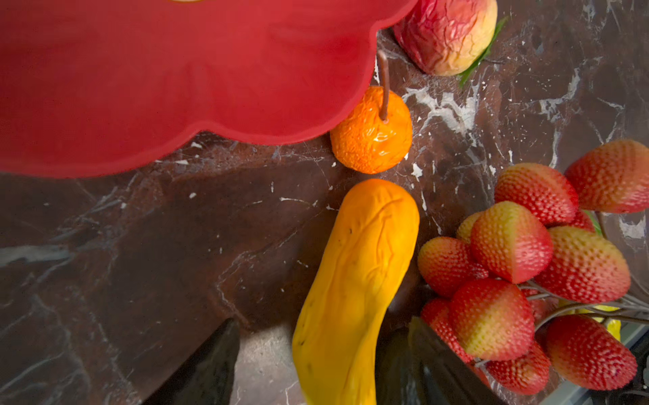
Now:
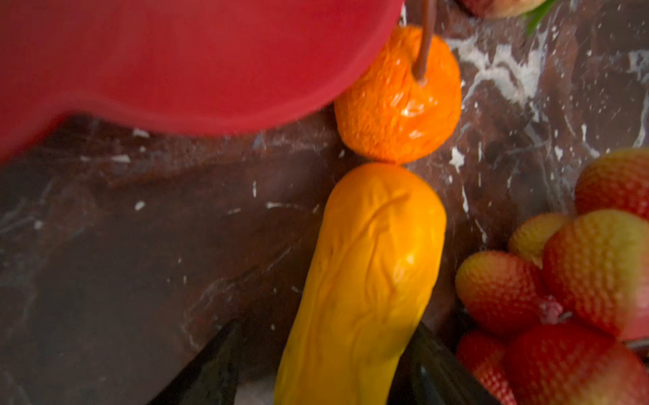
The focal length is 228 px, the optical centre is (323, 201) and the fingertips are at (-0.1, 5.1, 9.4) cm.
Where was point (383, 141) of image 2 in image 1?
[363, 158]
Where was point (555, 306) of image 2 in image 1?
[481, 270]
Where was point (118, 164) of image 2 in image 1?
[179, 166]
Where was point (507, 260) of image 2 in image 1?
[450, 241]
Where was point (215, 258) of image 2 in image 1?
[243, 235]
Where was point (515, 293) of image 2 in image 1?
[455, 262]
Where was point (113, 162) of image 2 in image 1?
[176, 164]
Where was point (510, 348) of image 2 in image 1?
[452, 300]
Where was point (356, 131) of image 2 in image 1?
[345, 151]
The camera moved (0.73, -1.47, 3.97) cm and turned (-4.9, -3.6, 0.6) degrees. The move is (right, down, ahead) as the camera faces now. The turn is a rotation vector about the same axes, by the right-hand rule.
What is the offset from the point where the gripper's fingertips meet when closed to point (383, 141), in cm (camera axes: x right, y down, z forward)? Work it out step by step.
Match in image 1: (363, 158)
Lens distortion: small
With the camera's turn undone = (363, 158) rotated by (4.9, 3.6, -0.6) degrees = (378, 136)
Parallax in x = 378 - 383 = -5 px, too small to triangulate
Estimated depth ~ 8.4 cm
Right of the camera = (x - centre x) * depth / focal length = (383 - 323) * 8.4 / 228 = 2.2 cm
Down from the camera = (y - centre y) * depth / focal length = (141 - 201) * 8.4 / 228 = -2.2 cm
From the fingertips = (right, down, depth) - fingertips = (2.2, -2.2, 8.4) - (-0.1, 5.1, 9.4) = (2.3, -7.3, -1.0) cm
Between the fingers? no
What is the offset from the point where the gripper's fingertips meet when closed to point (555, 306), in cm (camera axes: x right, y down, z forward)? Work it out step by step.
Match in image 1: (481, 270)
Lens distortion: small
With the camera's turn undone = (481, 270) rotated by (4.9, 3.6, -0.6) degrees = (500, 250)
Parallax in y = 250 - 306 = -56 px
Pixels from centre = 250 - 201 = 49 px
Depth = (focal length * move down - pixels from centre * move ahead) / parallax = (228 * (-1.47) - 49 * 3.97) / (-56) = (-335.16 - 194.53) / (-56) = -529.69 / (-56) = 9.5 cm
Right of the camera ~ 9.7 cm
Down from the camera ~ 4.1 cm
From the fingertips = (right, down, depth) - fingertips = (9.7, 4.1, 9.5) - (-0.1, 5.1, 9.4) = (9.8, -1.0, 0.1) cm
Between the fingers? no
